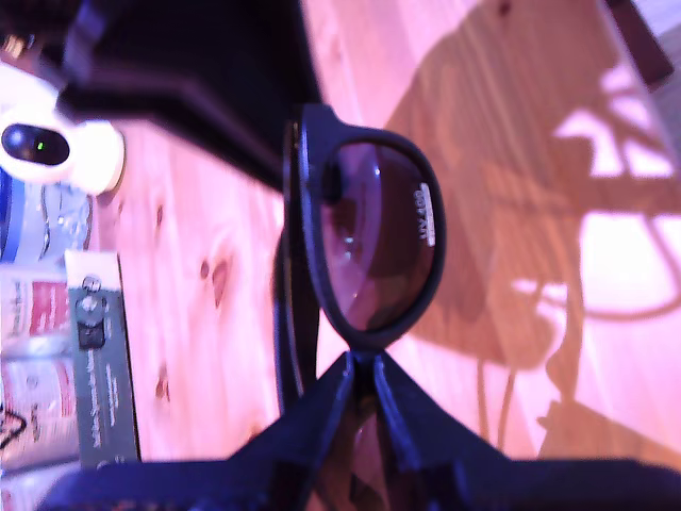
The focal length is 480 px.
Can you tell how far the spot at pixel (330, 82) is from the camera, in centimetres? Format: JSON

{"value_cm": 31.8}

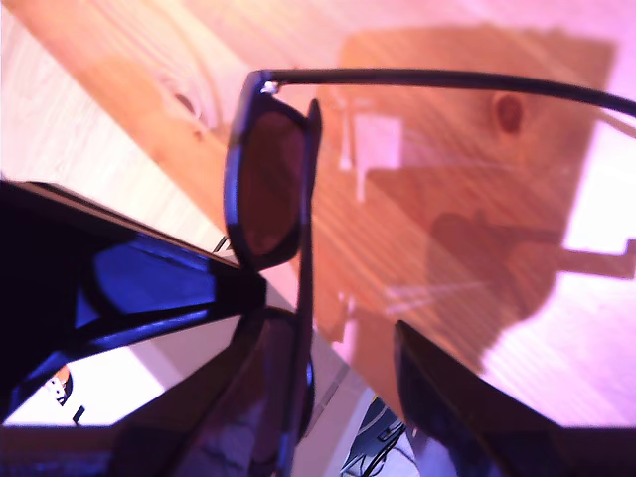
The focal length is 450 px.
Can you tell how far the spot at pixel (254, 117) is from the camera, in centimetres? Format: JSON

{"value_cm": 14.2}

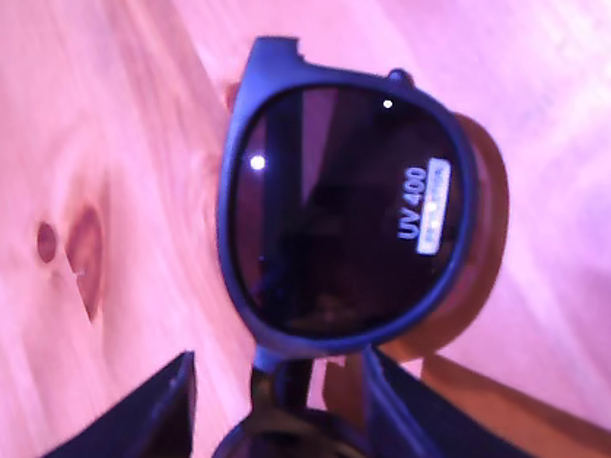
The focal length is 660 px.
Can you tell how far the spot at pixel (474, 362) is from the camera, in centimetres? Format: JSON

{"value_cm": 14.5}

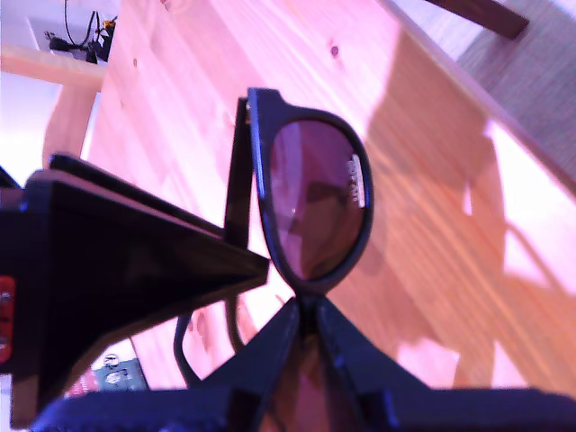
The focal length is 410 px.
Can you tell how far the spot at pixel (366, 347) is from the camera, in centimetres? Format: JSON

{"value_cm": 9.5}

